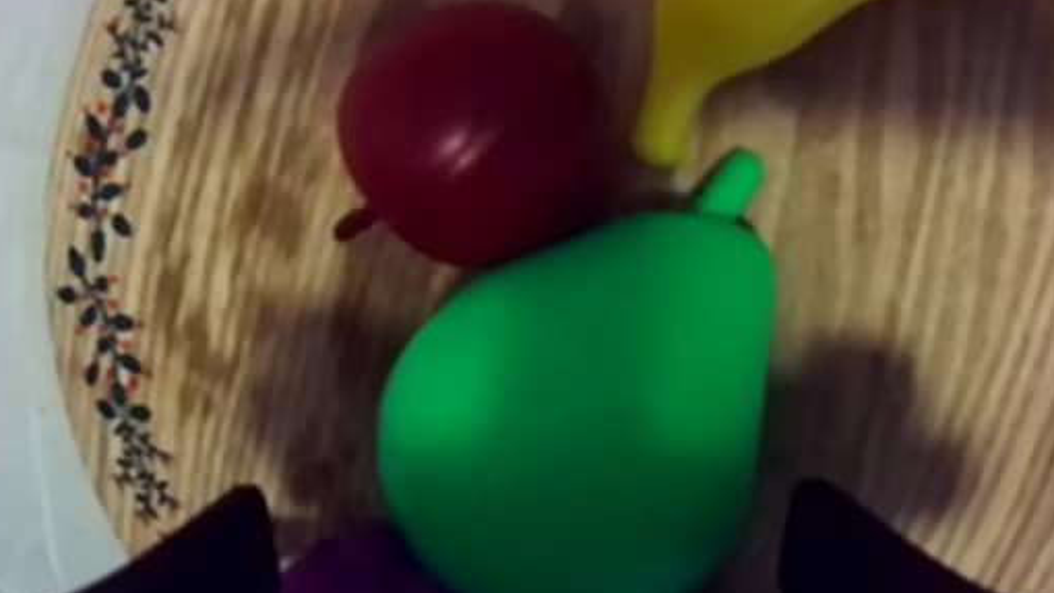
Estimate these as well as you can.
### For my lab report, what is the width of the small red fruit at [461, 127]?
4.9 centimeters

### In this picture, how far from the camera is the banana at [838, 9]?
12.9 centimeters

